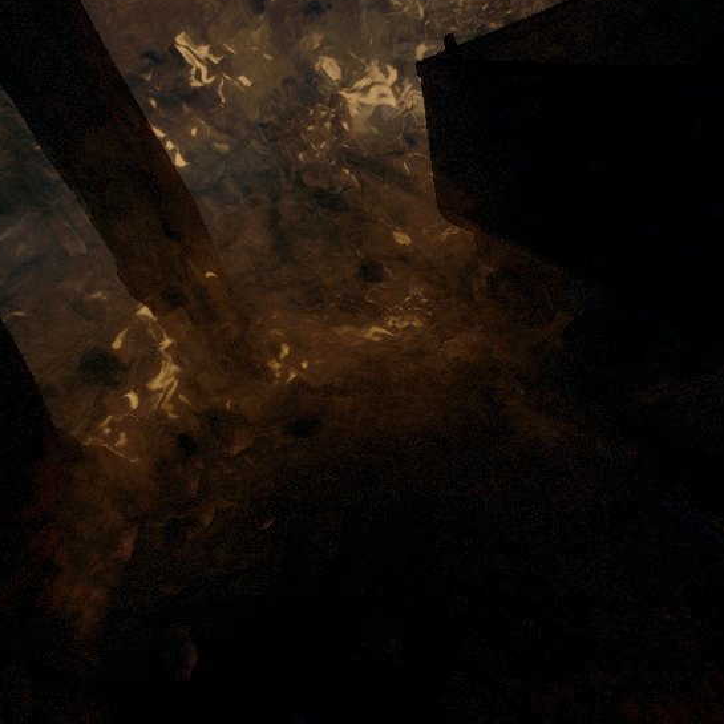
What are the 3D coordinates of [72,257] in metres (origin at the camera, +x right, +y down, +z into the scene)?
(-4.32, -1.57, 6.07)

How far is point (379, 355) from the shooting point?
9.15 feet

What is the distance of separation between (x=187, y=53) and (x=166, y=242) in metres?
5.20

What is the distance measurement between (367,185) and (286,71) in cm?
333

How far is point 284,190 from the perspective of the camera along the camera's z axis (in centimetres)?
532

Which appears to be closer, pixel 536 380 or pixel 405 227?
pixel 536 380

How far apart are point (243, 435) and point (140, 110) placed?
6.16ft

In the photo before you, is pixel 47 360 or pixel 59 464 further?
pixel 47 360

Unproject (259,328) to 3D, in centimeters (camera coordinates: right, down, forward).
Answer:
(-83, -27, 341)

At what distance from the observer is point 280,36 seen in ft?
20.1

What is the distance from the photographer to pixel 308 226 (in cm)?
448

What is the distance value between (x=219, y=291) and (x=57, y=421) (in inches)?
68.7

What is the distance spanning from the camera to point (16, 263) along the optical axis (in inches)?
251

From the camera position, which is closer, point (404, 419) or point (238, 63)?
point (404, 419)

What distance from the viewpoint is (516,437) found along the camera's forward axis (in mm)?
2086

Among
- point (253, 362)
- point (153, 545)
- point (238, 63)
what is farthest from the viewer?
point (238, 63)

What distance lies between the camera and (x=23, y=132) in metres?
5.31

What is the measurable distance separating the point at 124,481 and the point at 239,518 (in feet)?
2.42

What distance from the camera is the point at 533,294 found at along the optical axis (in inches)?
86.1

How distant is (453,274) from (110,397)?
284 centimetres

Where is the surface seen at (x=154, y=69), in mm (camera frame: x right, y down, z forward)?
(-2981, -4212, 5781)

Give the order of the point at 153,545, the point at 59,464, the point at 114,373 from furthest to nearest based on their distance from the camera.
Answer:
1. the point at 114,373
2. the point at 153,545
3. the point at 59,464

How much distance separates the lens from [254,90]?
6.23m
